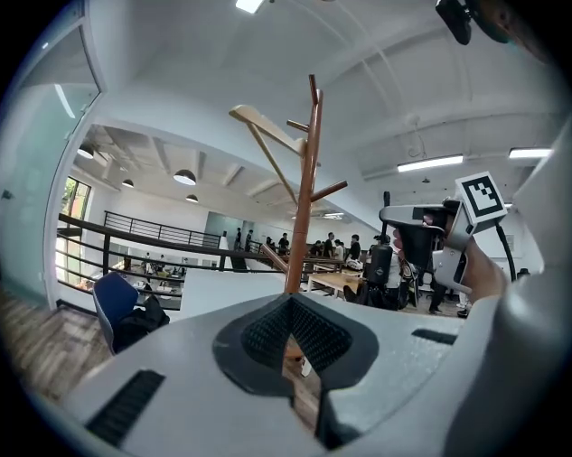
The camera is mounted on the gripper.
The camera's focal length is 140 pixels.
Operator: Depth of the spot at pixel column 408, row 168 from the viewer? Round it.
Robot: Around 191 centimeters.
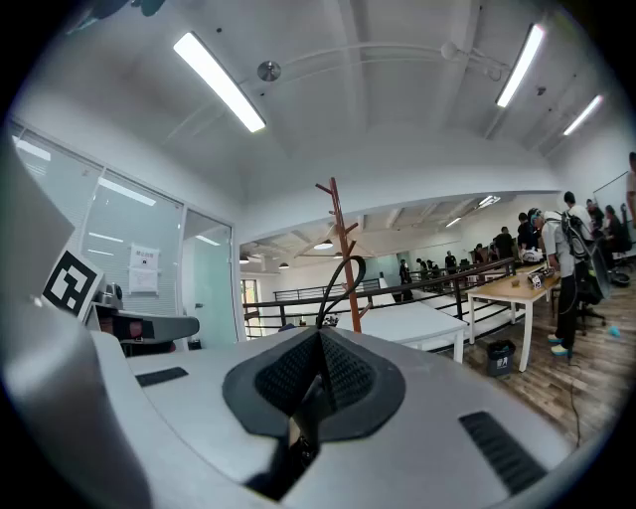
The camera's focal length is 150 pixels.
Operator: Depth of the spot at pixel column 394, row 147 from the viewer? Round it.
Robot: Around 221 centimeters.
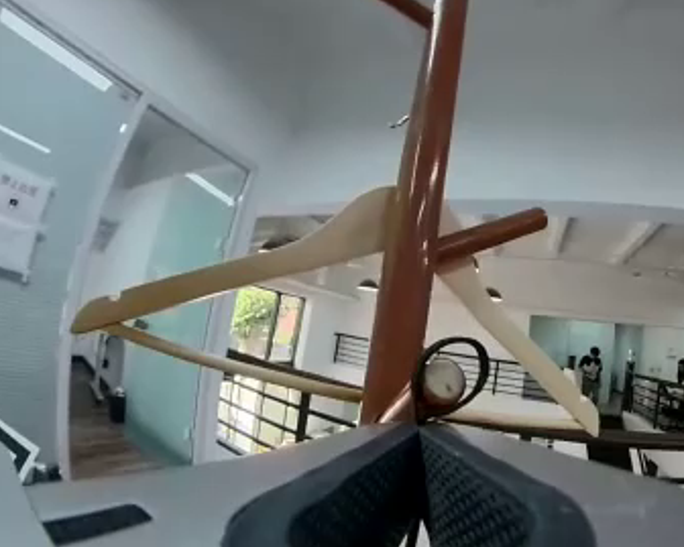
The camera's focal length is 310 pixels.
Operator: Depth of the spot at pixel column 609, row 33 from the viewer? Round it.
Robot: Around 131 centimeters.
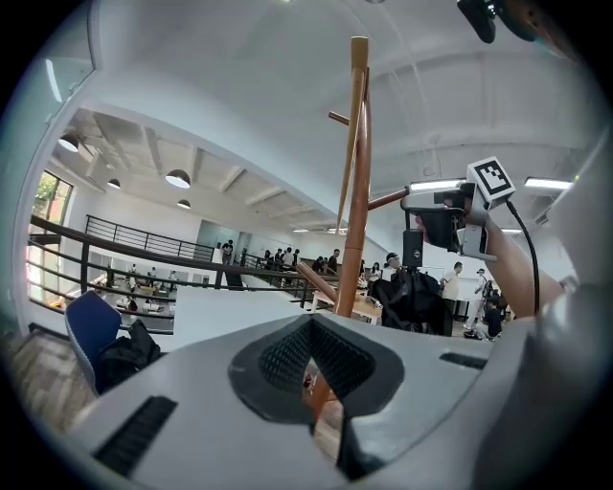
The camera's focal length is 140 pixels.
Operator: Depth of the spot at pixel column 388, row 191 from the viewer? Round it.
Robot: Around 377 centimeters.
